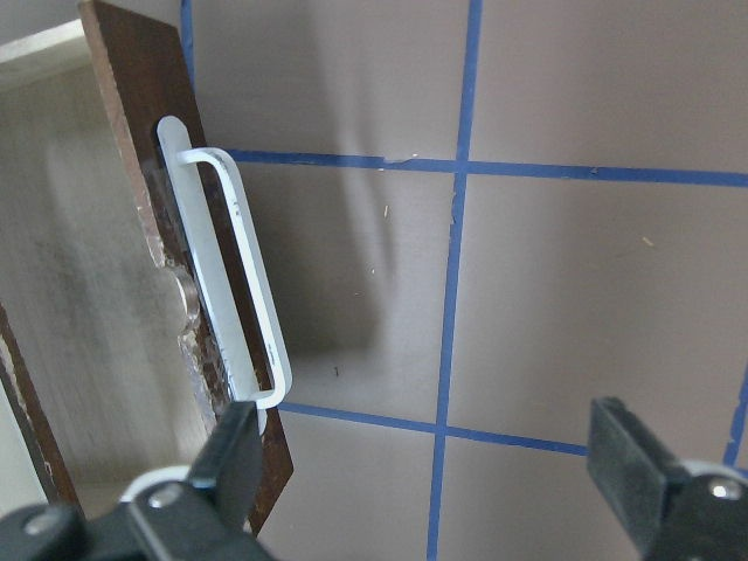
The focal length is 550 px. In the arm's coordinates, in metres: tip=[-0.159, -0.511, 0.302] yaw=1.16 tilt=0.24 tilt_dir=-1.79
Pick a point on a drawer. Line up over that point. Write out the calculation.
Drawer: at (112, 374)
Going straight down, the gripper lands at: (491, 235)
Offset right in the image: about -0.272 m
Offset up in the image: about -0.091 m
Image right, in the arm's axes = (cos(yaw), sin(yaw)) = (cos(1.16), sin(1.16)) = (0.399, 0.917)
Image up, in the arm's axes = (-sin(yaw), cos(yaw)) = (-0.917, 0.399)
Move = offset right * image right + offset up * image up = -0.272 * (0.399, 0.917) + (-0.091) * (-0.917, 0.399) = (-0.025, -0.286) m
Goal = tip + move = (-0.159, -0.511) + (-0.025, -0.286) = (-0.184, -0.797) m
Distance to move = sqrt((-0.025)^2 + (-0.286)^2) = 0.287 m
Lined up before the move (within 0.02 m)? 0.287 >= 0.02, so no
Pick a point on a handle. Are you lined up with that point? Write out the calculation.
Handle: at (180, 157)
Going straight down, the gripper lands at: (491, 235)
Offset right in the image: about -0.169 m
Offset up in the image: about 0.069 m
Image right, in the arm's axes = (cos(yaw), sin(yaw)) = (cos(1.16), sin(1.16)) = (0.399, 0.917)
Image up, in the arm's axes = (-sin(yaw), cos(yaw)) = (-0.917, 0.399)
Move = offset right * image right + offset up * image up = -0.169 * (0.399, 0.917) + 0.069 * (-0.917, 0.399) = (-0.131, -0.127) m
Goal = tip + move = (-0.159, -0.511) + (-0.131, -0.127) = (-0.290, -0.638) m
Distance to move = sqrt((-0.131)^2 + (-0.127)^2) = 0.182 m
Lined up (within 0.02 m)? 0.182 >= 0.02, so no
